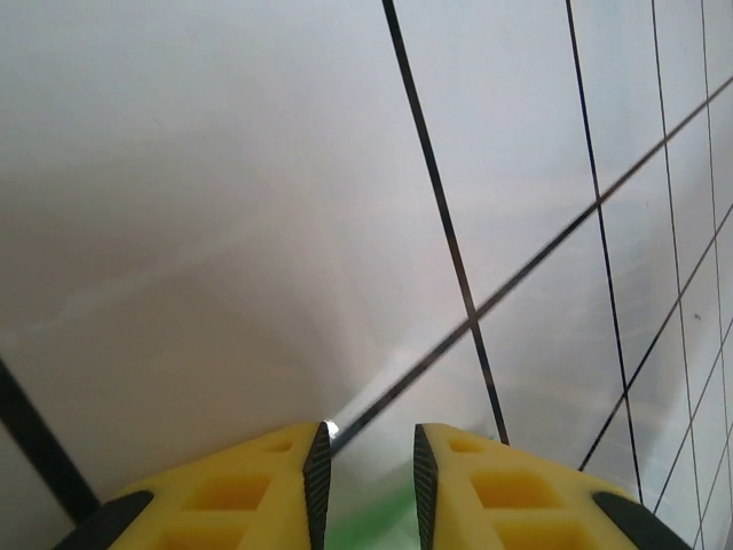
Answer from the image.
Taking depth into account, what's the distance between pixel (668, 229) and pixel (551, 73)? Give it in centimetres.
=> Approx. 15.6 centimetres.
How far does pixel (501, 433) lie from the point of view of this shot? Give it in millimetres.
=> Approx. 148 millimetres.
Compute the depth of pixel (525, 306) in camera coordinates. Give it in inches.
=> Approx. 6.1 inches.
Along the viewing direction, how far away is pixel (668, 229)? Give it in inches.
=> Approx. 10.3 inches.
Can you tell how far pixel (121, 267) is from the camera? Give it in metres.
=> Approx. 0.071 metres.
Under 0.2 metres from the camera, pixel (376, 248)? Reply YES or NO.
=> YES.
